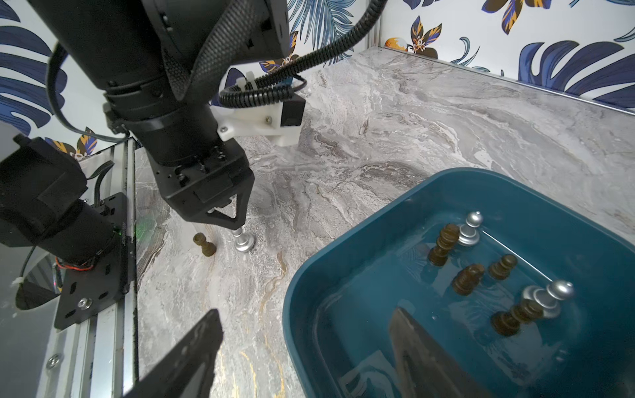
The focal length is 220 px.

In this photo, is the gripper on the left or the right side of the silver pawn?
left
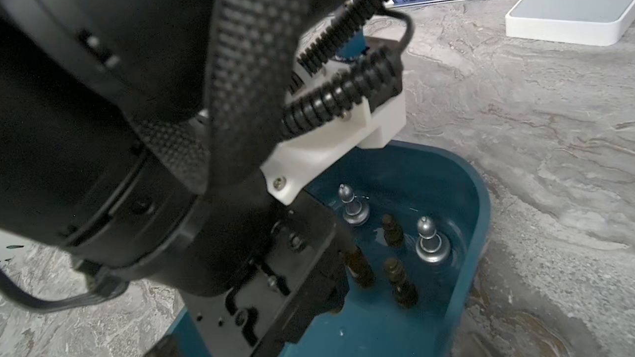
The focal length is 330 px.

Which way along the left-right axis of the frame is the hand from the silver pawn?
left
